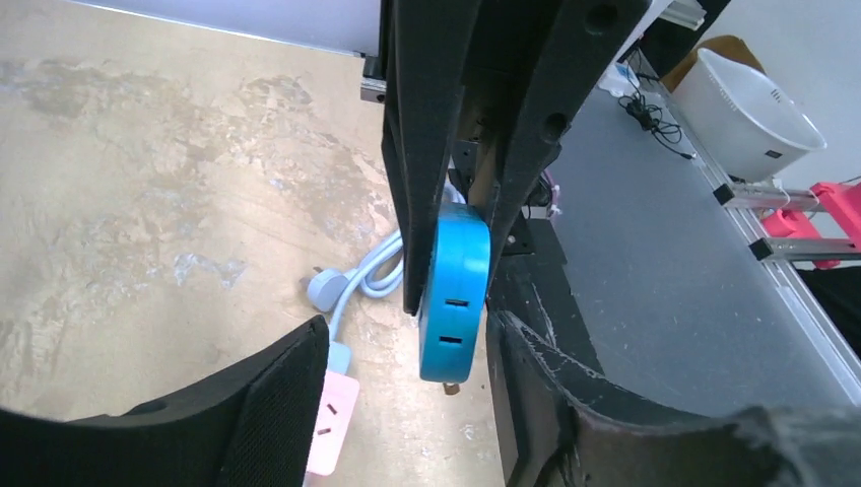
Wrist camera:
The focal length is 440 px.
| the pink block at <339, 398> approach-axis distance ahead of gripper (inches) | 1.2 |
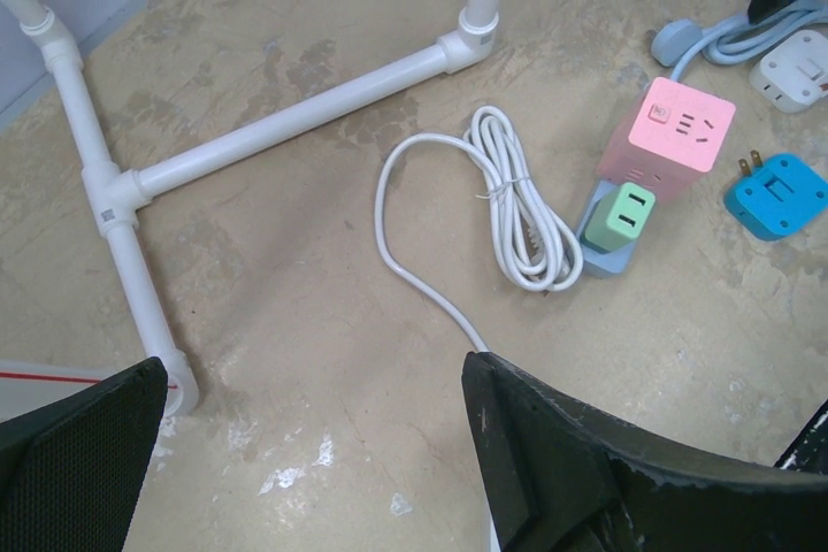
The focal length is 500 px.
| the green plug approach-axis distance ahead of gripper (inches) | 7.4 |
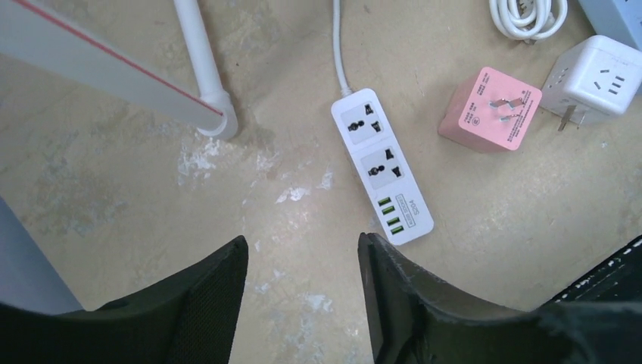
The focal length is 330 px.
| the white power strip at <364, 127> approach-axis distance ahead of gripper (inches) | 7.1 |
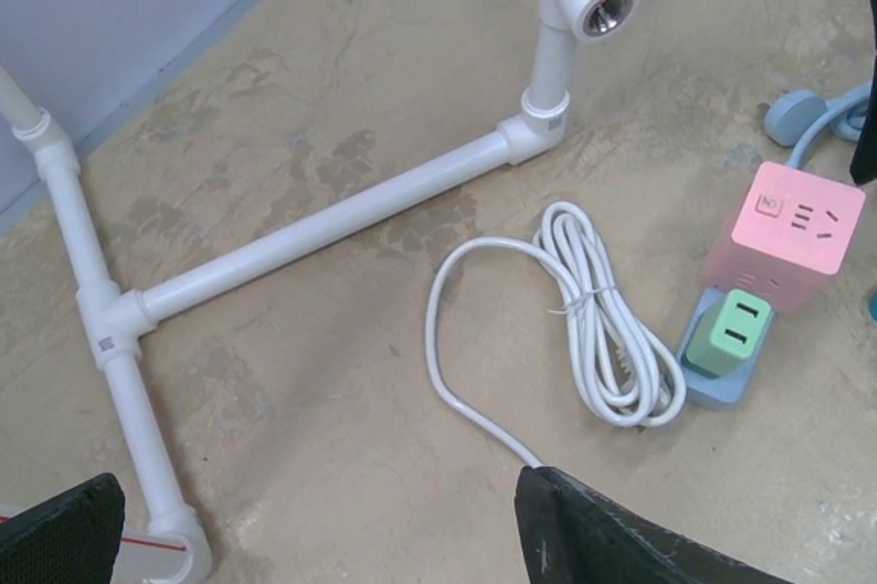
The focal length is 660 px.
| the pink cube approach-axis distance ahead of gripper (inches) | 8.4 |
